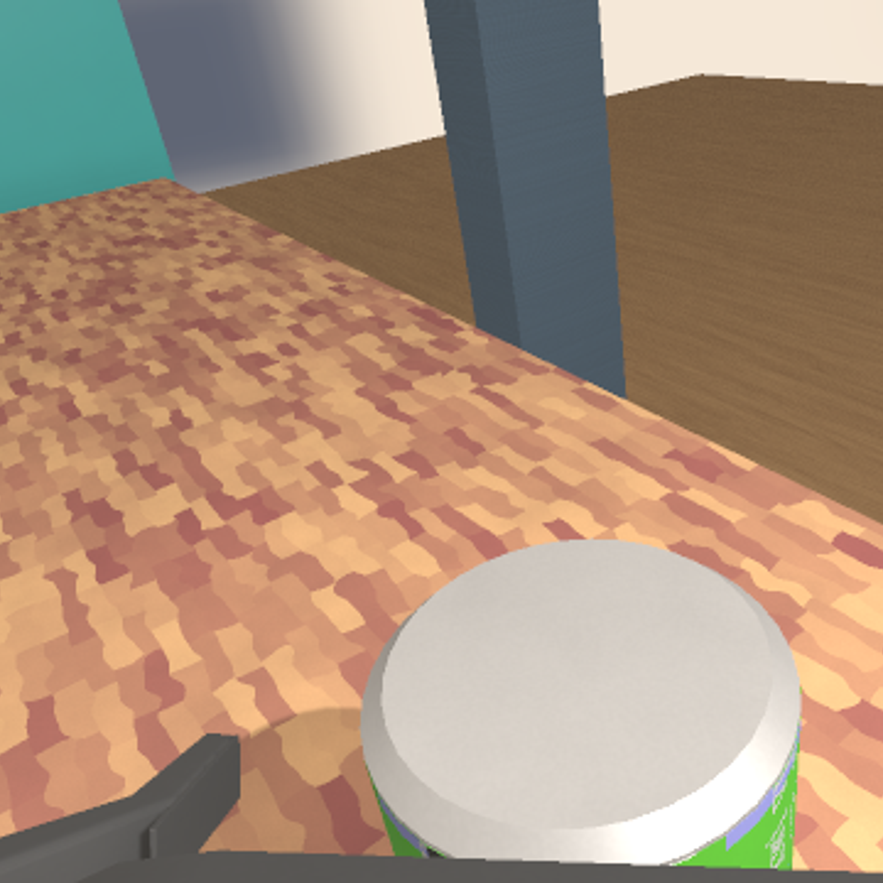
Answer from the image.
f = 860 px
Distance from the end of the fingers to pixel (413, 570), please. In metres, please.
From the fingertips, the distance to pixel (413, 570) comes to 0.222 meters.

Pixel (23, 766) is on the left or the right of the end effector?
Relative to my fingers, pixel (23, 766) is on my left.

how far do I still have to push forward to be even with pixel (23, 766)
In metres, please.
For the fingertips to be even with pixel (23, 766), the arm must advance 0.137 meters.

